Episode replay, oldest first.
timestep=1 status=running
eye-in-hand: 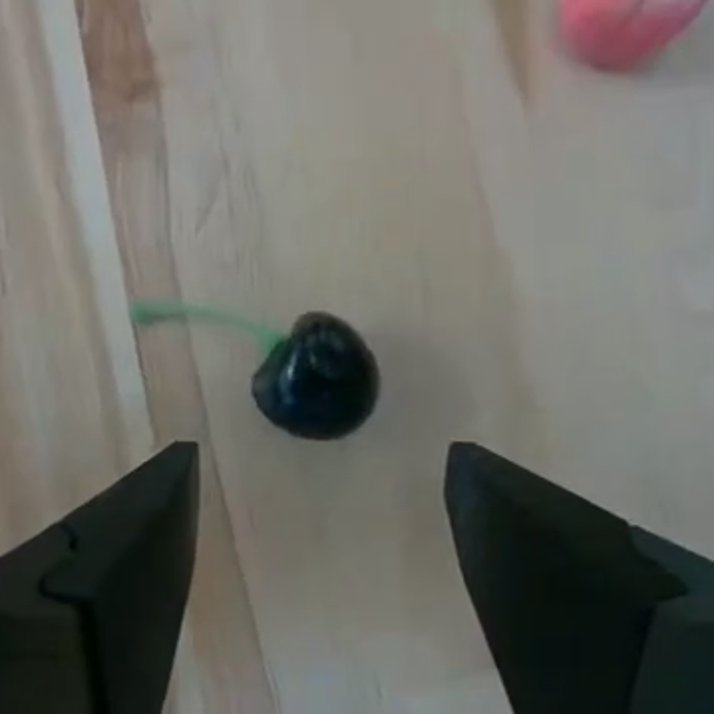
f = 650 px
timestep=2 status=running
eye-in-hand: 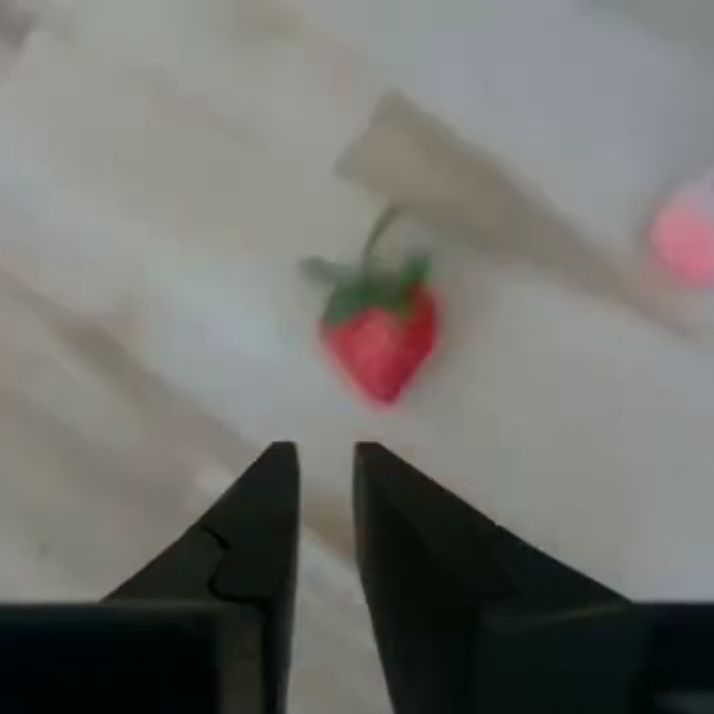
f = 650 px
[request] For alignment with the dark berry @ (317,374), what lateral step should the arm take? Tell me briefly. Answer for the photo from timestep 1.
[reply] It's 0.002 m left.
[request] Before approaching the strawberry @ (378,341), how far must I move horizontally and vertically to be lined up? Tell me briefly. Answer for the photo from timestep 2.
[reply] Translate 0.017 m right and 0.001 m up.
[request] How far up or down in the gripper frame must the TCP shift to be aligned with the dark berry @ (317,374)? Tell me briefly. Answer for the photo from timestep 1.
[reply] 0.008 m up in the tool frame.
